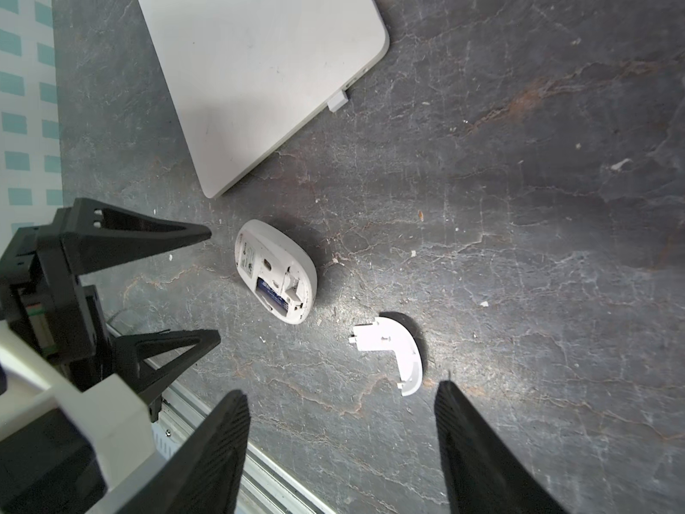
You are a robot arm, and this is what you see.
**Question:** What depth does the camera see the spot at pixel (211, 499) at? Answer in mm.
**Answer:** Roughly 72 mm

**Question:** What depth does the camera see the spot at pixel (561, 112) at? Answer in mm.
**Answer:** Roughly 155 mm

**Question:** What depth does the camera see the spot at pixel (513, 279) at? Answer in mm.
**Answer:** Roughly 176 mm

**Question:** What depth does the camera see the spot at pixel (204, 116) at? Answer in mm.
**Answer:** Roughly 273 mm

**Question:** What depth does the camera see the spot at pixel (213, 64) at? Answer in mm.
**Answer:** Roughly 260 mm

